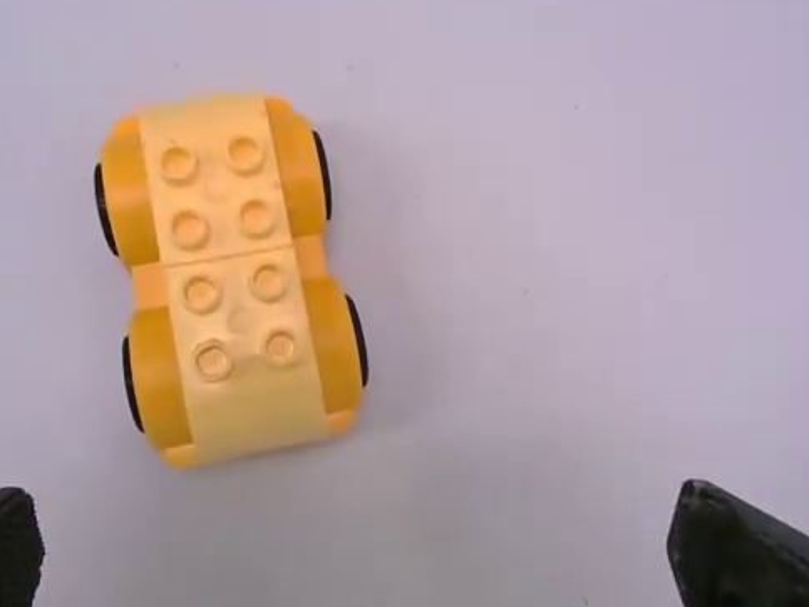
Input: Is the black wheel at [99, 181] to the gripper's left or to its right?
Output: Left, no doubt.
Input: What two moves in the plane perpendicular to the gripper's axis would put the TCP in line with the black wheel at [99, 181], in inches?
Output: Move 2.6 inches to the left and 0.9 inches up.
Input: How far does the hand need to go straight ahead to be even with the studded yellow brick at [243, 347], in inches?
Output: 2.3 inches more.
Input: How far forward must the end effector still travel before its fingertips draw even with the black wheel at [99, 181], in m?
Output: Estimated 0.092 meters.
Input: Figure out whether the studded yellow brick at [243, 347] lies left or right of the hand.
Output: left
